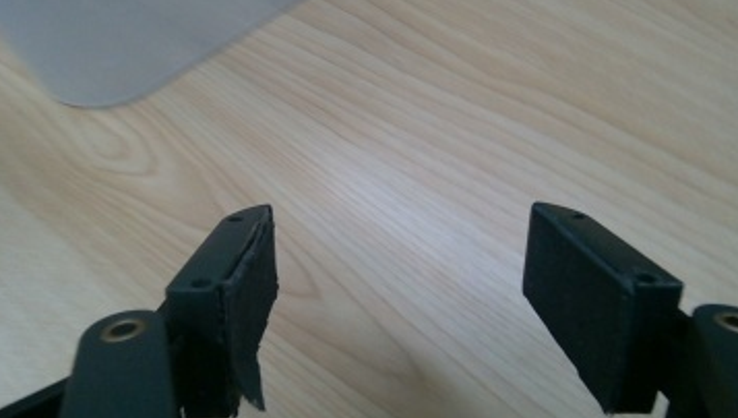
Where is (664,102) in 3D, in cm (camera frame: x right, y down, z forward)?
(12.6, -4.5, 19.0)

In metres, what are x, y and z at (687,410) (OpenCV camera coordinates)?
(0.044, 0.028, 0.063)

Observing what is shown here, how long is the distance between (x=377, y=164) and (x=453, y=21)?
3.60 inches

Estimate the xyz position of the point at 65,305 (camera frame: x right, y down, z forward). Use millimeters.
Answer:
(-93, 29, 135)

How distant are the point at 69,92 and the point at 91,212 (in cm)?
6.0

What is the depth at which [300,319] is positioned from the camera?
0.14 metres

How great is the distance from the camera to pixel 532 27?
21.0 centimetres

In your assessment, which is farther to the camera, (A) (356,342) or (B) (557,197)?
(B) (557,197)

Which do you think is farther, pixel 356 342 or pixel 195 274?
pixel 356 342

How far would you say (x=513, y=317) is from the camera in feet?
0.46

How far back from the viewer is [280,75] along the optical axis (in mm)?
187

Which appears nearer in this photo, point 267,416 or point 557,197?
point 267,416

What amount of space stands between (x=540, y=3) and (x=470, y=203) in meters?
0.13

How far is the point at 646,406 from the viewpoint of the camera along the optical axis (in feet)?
0.24

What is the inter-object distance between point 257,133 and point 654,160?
0.15 metres

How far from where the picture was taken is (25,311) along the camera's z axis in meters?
0.13

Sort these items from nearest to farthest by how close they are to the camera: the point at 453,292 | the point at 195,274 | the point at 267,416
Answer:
the point at 195,274 < the point at 267,416 < the point at 453,292

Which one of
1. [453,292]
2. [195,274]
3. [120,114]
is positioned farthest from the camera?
[120,114]

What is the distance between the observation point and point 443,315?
14.0 centimetres

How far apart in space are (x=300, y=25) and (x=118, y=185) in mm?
105

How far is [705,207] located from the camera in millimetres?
164

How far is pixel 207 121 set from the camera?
0.17m
